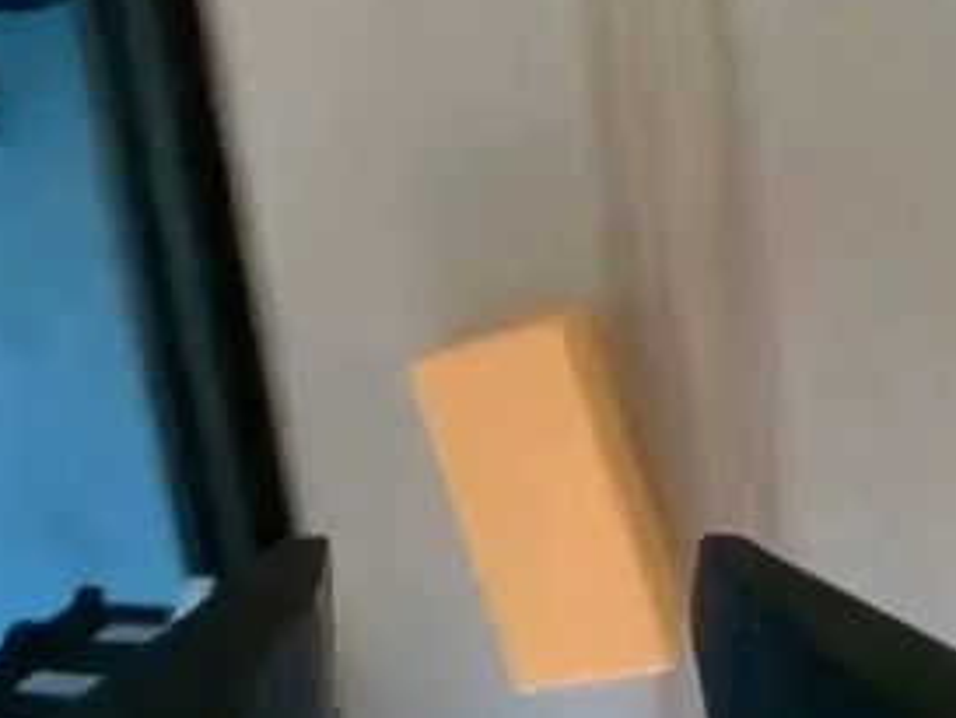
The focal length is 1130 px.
Before I go further, how long is the pale orange block seen at column 513, row 390?
64 millimetres
would the pale orange block seen at column 513, row 390 be more than 14 millimetres across
Yes
